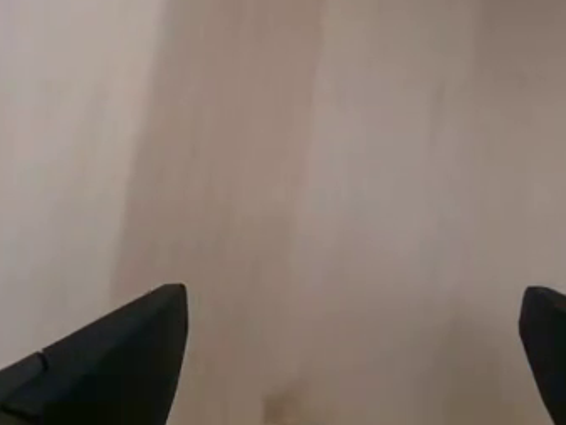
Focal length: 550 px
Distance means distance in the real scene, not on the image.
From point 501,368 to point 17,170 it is 14.7 centimeters.
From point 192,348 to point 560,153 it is 11.7 centimeters.
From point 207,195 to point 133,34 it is 5.5 centimeters.
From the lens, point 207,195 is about 15.6 centimeters away.
